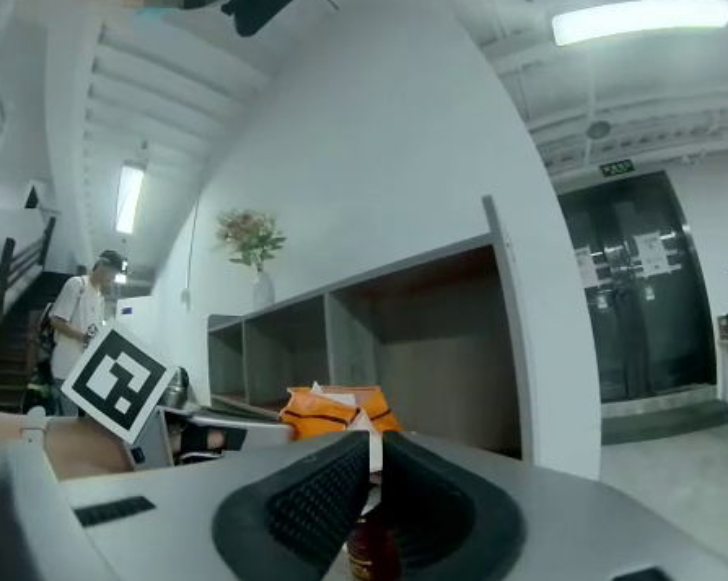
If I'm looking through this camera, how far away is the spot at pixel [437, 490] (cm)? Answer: ~6.2 centimeters
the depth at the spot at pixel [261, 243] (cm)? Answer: ~64.2 centimeters
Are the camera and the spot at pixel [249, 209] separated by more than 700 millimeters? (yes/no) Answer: Yes
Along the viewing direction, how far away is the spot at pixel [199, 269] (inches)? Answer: ~55.9 inches
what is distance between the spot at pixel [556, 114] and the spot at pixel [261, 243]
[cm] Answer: ~240.1 centimeters
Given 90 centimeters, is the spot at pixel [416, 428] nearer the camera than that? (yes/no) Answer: Yes
